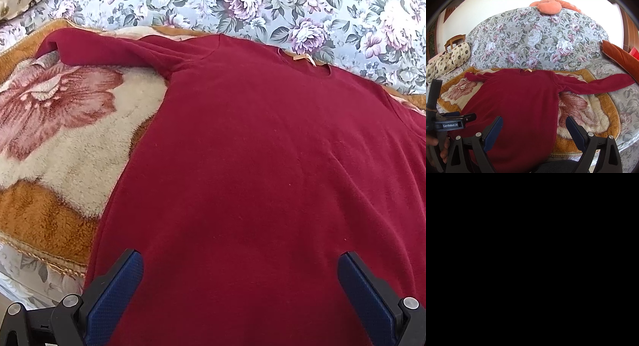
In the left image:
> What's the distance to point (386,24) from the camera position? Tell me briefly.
Somewhere near 34.5 centimetres.
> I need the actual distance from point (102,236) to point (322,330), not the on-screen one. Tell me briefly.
The distance is about 15.2 centimetres.
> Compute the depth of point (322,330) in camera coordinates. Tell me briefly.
I'd estimate 10.8 centimetres.
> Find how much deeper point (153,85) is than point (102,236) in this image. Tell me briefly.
It's 12.4 centimetres deeper.
